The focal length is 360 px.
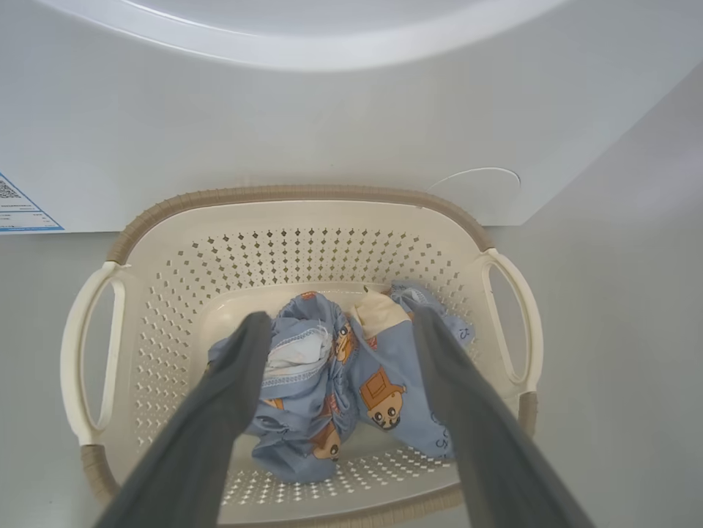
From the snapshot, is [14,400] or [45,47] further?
[14,400]

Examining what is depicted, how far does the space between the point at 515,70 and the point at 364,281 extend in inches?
9.26

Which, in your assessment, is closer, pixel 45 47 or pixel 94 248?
pixel 45 47

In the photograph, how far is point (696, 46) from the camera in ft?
0.73

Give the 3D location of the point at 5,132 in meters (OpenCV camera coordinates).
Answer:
(-0.225, -0.085, 0.225)

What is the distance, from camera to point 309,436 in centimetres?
29.8

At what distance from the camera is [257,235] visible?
0.32 meters

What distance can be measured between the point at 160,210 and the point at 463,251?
9.42 inches

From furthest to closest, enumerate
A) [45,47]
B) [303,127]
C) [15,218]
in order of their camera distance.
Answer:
[15,218], [303,127], [45,47]

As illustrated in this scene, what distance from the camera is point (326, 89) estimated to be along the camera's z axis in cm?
23.0

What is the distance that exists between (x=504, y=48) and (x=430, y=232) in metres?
0.15

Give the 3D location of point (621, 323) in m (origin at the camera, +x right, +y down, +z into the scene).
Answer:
(0.321, 0.071, 0.429)

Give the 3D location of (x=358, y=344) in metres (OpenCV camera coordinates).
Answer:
(0.006, 0.072, 0.327)

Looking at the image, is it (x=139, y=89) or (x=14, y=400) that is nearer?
(x=139, y=89)

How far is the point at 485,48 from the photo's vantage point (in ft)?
0.70

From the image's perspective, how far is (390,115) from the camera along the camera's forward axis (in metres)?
0.26

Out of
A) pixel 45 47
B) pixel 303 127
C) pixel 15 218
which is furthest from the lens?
pixel 15 218

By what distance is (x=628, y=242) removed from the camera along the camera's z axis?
478 millimetres

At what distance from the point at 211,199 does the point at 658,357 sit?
0.51 meters

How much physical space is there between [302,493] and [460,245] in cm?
22.4

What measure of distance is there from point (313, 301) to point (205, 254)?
10.6 centimetres

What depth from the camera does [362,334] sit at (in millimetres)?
330

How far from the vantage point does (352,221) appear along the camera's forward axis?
32.1cm
